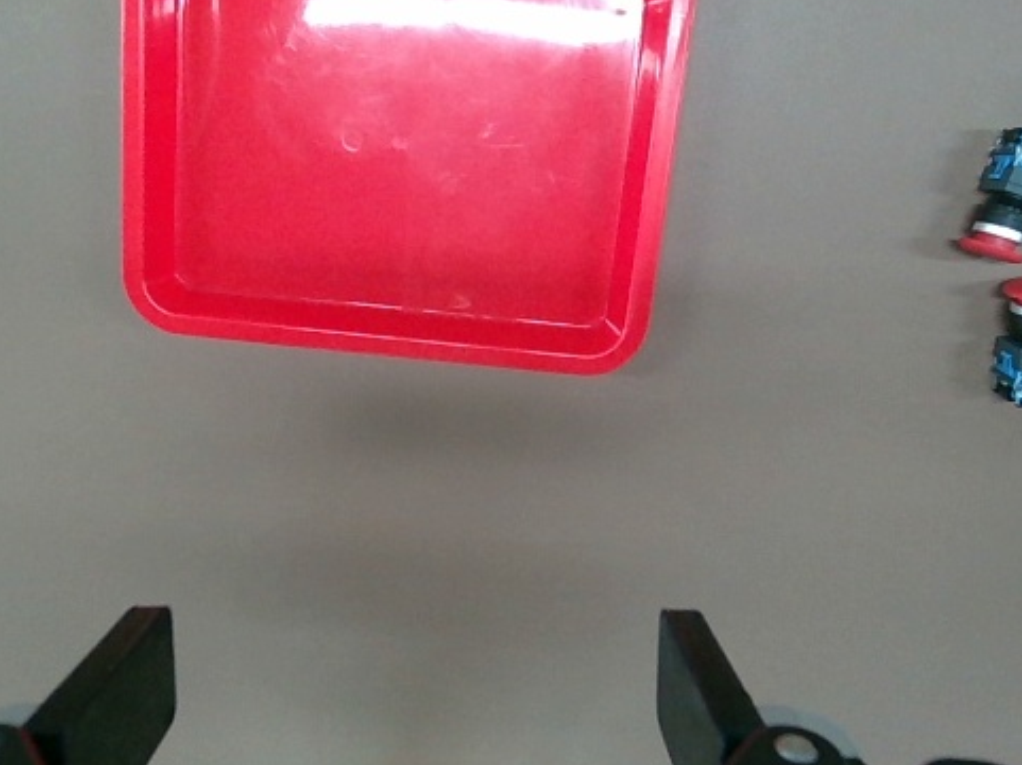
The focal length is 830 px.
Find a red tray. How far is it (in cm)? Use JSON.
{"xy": [400, 115], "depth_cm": 51.5}
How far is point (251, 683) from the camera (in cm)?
61.3
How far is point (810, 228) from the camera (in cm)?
52.5
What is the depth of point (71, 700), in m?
0.116
